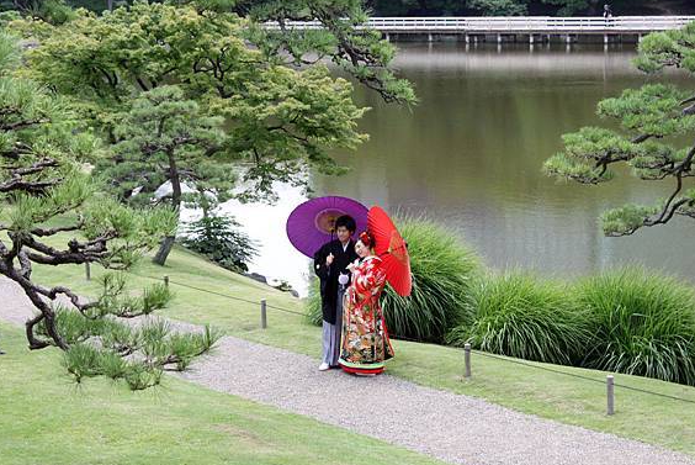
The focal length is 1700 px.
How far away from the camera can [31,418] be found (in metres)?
11.5

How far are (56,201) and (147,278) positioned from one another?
13.8m

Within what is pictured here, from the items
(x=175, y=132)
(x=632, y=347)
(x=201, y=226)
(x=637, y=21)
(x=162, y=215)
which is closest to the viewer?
(x=162, y=215)

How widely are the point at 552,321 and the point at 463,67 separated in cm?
5119

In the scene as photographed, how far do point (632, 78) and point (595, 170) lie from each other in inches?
1653

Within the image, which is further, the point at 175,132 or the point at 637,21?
the point at 637,21

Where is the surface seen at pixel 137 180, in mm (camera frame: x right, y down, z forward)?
(-3002, -739, 24316)

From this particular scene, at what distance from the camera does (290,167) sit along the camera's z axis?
93.0 ft

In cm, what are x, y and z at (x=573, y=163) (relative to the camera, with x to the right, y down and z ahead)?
(212, -65, 1594)

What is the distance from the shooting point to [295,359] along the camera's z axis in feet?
49.8

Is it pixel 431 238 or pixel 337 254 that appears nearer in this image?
pixel 337 254

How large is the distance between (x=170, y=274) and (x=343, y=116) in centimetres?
578

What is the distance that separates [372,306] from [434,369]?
92 cm

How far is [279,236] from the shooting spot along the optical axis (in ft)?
99.4

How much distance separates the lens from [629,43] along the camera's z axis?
77524mm

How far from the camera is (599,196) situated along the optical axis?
32.4m

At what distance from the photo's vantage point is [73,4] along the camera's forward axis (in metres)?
76.1

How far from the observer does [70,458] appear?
403 inches

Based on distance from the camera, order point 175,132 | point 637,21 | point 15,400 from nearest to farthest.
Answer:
1. point 15,400
2. point 175,132
3. point 637,21

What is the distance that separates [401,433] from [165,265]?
1160 cm

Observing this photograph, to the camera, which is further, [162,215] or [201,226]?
[201,226]

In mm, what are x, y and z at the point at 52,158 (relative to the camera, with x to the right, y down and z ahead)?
(-1382, -346, 7969)

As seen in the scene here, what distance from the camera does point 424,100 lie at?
52666 mm
